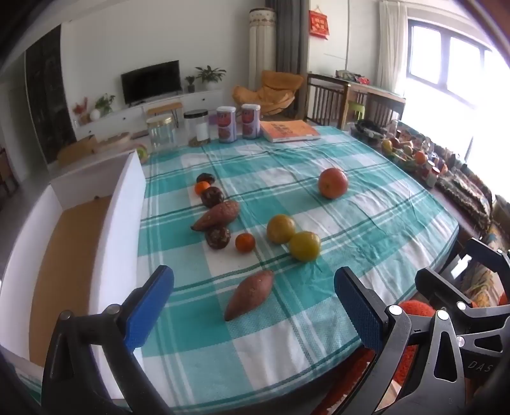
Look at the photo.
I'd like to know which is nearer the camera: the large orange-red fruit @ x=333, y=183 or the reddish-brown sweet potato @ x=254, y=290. the reddish-brown sweet potato
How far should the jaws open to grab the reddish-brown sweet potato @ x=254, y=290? approx. 38mm
